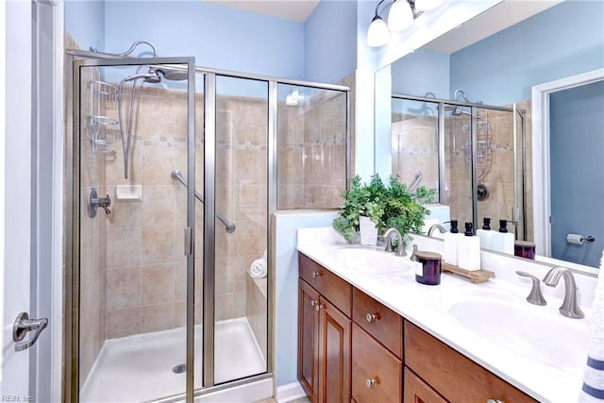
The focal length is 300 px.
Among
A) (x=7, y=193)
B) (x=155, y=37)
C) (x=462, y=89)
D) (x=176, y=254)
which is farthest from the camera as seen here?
(x=155, y=37)

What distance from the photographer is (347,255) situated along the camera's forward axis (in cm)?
163

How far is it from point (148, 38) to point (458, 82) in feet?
7.27

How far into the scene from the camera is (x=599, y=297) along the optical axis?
44 centimetres

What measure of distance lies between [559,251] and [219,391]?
1.77 meters

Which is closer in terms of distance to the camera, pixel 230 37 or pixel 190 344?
pixel 190 344

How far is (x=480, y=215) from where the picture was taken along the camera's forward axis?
133 centimetres

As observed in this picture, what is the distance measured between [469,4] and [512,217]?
3.14 ft

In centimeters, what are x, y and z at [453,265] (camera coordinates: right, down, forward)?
(64, 27, 125)

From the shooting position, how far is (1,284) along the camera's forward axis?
686 millimetres

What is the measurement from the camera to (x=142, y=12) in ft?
7.36

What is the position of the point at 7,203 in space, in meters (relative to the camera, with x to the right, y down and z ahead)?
(-0.72, 0.00, 0.72)

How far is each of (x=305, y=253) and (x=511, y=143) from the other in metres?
1.08

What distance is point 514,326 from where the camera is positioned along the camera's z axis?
91 centimetres

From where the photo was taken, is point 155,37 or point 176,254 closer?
point 176,254

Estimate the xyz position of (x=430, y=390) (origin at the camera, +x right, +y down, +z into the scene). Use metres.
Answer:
(0.34, 0.50, 0.79)

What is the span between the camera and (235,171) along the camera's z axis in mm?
1882

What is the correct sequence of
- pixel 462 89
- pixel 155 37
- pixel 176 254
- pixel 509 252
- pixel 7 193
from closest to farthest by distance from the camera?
pixel 7 193, pixel 509 252, pixel 462 89, pixel 176 254, pixel 155 37

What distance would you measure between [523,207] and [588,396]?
0.90 m

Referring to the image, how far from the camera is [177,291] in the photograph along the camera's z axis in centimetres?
167

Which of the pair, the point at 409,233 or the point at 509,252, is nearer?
the point at 509,252

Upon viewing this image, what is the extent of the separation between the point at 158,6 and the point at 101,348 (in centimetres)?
240

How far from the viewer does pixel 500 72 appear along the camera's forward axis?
1.22m
